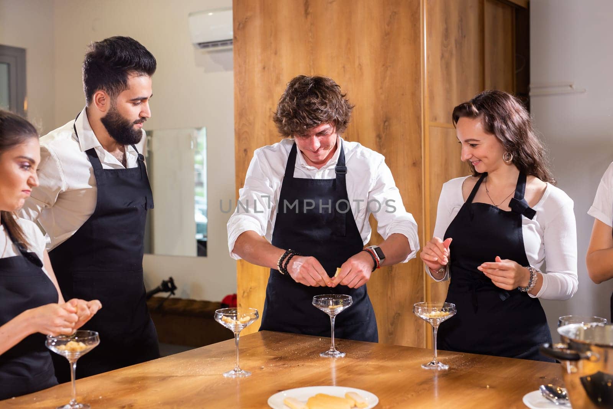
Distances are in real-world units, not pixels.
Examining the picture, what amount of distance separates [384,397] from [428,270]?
0.96m

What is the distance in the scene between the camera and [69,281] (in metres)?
2.26

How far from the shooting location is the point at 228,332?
4836 millimetres

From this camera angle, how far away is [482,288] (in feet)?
7.63

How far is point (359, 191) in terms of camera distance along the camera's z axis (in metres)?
2.67

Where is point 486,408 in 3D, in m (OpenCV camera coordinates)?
(0.42, 0.48, 1.48)

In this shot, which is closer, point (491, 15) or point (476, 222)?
point (476, 222)

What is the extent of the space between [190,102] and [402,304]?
2650mm

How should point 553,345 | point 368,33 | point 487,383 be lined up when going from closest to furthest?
point 553,345
point 487,383
point 368,33

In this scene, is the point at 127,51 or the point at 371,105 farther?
the point at 371,105

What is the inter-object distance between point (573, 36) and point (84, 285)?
3.04 meters

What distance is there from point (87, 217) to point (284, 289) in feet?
2.68

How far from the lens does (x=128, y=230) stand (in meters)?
2.39

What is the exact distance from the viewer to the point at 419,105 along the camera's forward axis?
3162 millimetres

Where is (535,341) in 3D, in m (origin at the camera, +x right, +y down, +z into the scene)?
(0.82, 0.49, 2.25)

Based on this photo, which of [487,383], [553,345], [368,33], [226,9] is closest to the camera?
[553,345]

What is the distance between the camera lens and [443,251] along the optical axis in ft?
7.32

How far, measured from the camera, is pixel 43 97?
2420 mm

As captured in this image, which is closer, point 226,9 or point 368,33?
point 368,33

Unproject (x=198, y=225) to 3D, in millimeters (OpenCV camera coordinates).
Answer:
(-906, 180, 5242)

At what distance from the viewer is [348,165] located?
270 centimetres

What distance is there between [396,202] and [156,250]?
310 centimetres

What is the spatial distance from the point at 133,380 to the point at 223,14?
3644 millimetres
